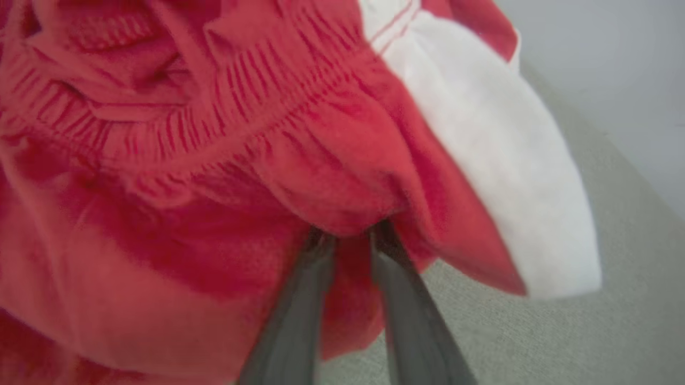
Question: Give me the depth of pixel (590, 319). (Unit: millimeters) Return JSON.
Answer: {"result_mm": 172}

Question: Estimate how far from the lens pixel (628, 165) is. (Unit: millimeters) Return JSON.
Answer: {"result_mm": 237}

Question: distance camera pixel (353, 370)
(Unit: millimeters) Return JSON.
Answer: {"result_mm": 123}

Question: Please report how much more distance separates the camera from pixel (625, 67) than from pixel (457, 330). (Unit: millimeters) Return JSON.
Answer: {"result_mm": 164}

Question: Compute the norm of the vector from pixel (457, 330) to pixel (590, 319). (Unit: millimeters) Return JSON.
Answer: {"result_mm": 115}

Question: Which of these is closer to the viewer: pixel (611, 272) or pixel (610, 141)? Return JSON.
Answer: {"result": "pixel (611, 272)"}

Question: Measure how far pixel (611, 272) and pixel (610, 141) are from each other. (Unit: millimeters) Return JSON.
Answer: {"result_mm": 133}

